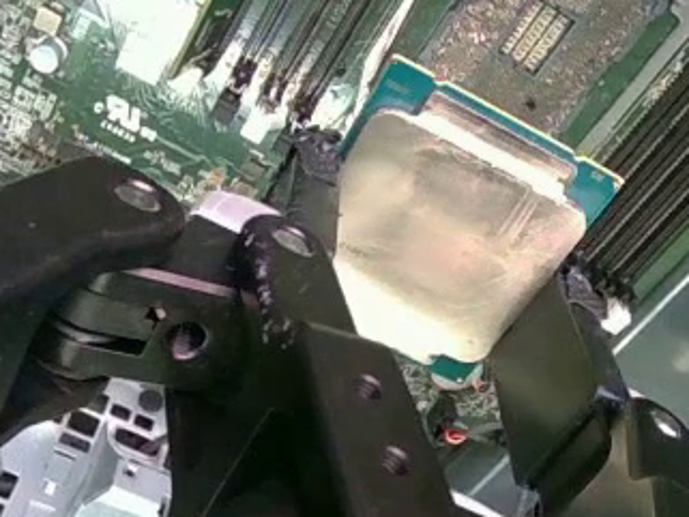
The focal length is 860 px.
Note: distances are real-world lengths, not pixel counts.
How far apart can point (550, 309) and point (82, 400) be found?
81 mm

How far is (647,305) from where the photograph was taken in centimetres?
29.3

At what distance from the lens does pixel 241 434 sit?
9.5cm

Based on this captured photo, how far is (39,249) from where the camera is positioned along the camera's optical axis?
8.8 cm

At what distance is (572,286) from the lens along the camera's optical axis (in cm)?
15.0

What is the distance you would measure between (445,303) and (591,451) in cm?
4.4

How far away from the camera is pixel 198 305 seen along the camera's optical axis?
0.105 metres

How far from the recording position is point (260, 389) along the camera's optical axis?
94 mm

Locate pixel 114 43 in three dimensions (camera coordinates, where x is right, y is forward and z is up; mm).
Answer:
(-68, 258, 63)

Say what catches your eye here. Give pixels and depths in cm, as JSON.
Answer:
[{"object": "cpu", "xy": [460, 215], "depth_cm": 14.3}]

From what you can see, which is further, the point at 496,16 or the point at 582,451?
the point at 496,16

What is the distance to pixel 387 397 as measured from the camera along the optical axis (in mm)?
86

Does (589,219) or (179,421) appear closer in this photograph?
(179,421)

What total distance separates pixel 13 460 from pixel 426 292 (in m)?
0.204

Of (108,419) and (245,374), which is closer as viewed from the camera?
(245,374)

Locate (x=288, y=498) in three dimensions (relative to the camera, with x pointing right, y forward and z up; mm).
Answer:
(-5, 77, -22)

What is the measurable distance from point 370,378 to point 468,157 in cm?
6.0

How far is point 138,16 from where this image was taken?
0.253 m
